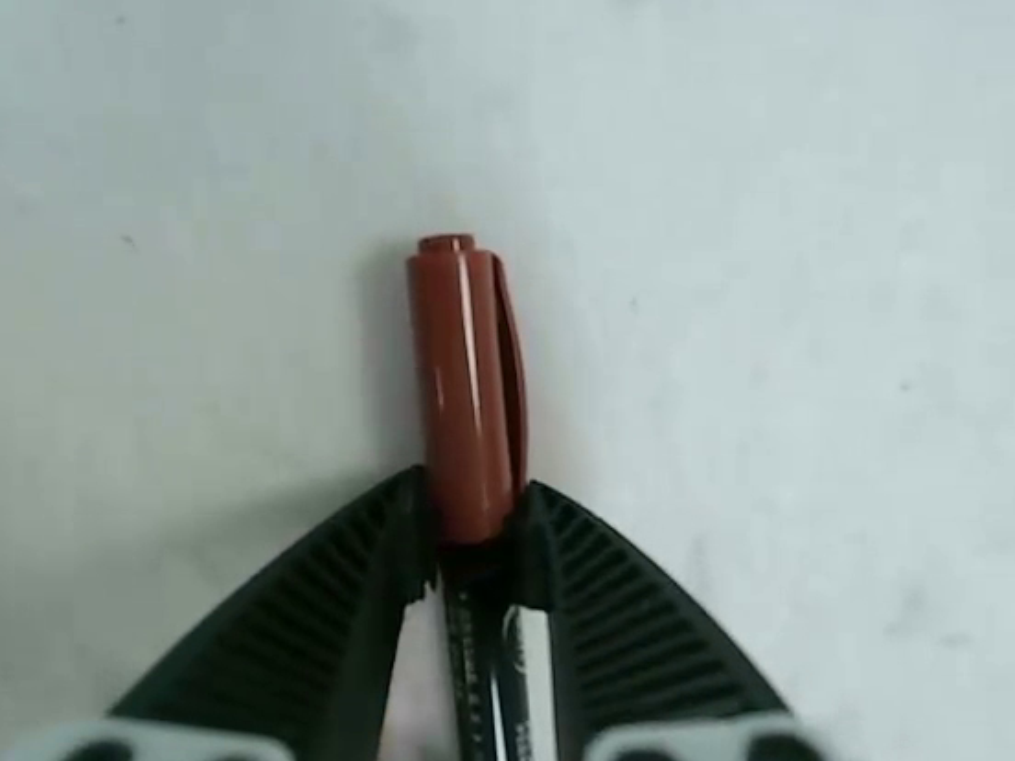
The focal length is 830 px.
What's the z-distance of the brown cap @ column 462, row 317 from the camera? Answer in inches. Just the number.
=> 4.9
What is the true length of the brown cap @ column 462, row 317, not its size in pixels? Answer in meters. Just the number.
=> 0.047
